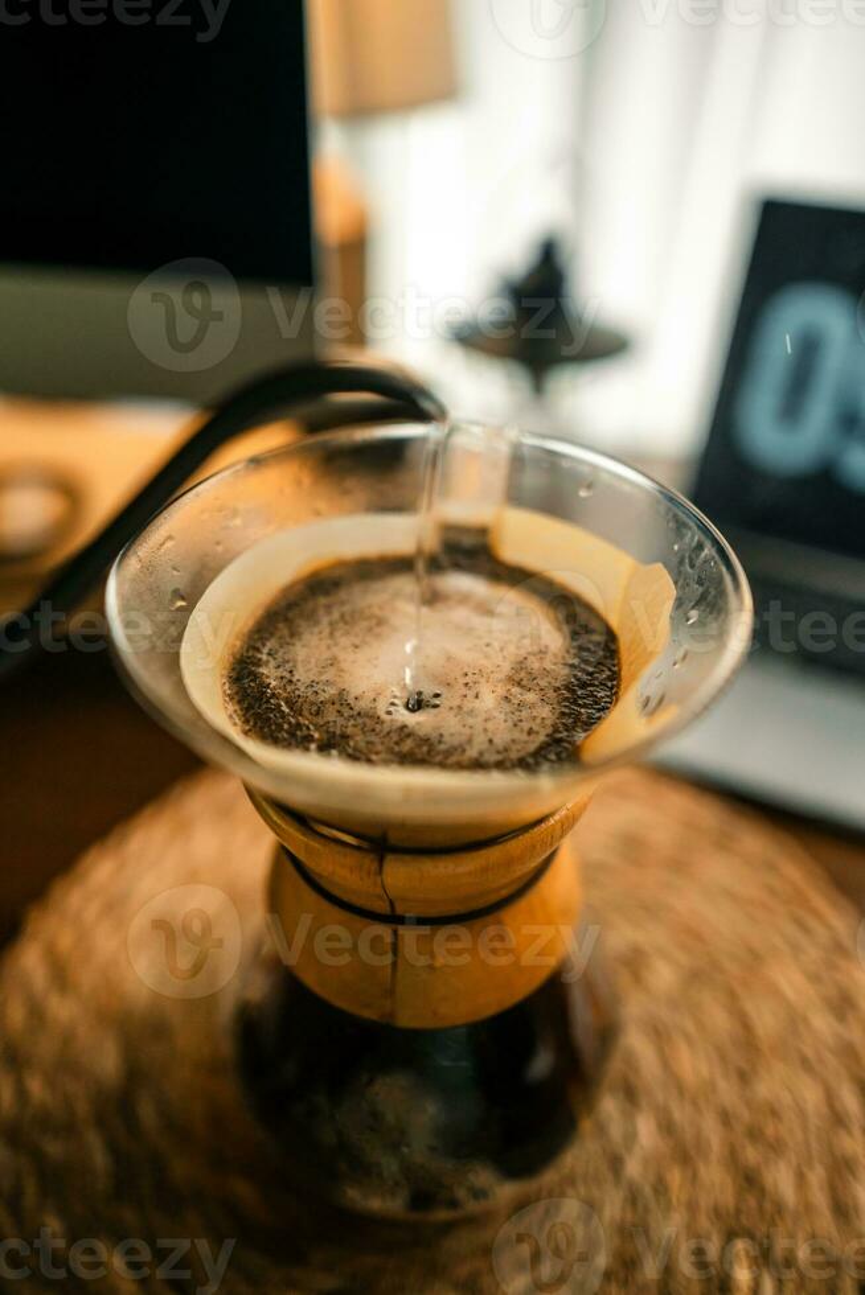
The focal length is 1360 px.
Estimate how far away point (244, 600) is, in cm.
30.7
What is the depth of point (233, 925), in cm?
38.9
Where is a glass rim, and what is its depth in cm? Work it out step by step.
Pixel: (434, 772)
Edge pixels: (111, 640), (751, 608)
Size in the image = √((751 − 111)² + (640 − 608)²) = 641 px
Real size ≈ 12.3 cm
Depth = focal length × real size ÷ size in the image = 1360 × 12.3 ÷ 641 = 26.1 cm
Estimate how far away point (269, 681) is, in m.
0.296
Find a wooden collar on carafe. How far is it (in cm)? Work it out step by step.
Pixel: (422, 919)
Edge pixels: (271, 913), (576, 921)
Size in the image = √((576 − 271)² + (921 − 913)²) = 305 px
Real size ≈ 6.6 cm
Depth = focal length × real size ÷ size in the image = 1360 × 6.6 ÷ 305 = 29.4 cm
